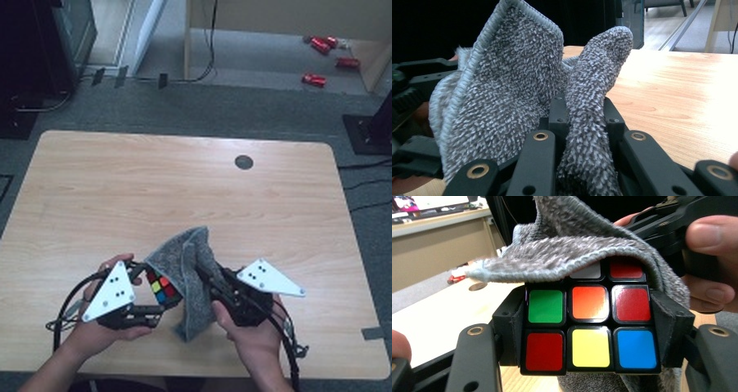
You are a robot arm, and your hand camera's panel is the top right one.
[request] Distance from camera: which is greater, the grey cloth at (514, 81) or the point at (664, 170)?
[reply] grey cloth at (514, 81)
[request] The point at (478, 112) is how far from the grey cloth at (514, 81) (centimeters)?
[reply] 2.7
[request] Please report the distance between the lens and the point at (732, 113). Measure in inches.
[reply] 10.3
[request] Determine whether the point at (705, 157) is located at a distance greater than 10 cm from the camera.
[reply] Yes
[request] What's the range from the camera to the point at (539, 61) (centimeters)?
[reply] 11.0
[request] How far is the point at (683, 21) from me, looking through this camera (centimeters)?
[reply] 236.6
